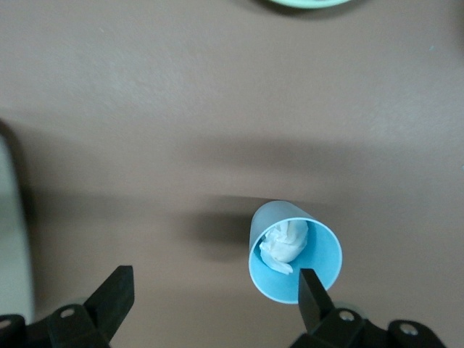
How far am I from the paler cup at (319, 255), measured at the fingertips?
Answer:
132 millimeters
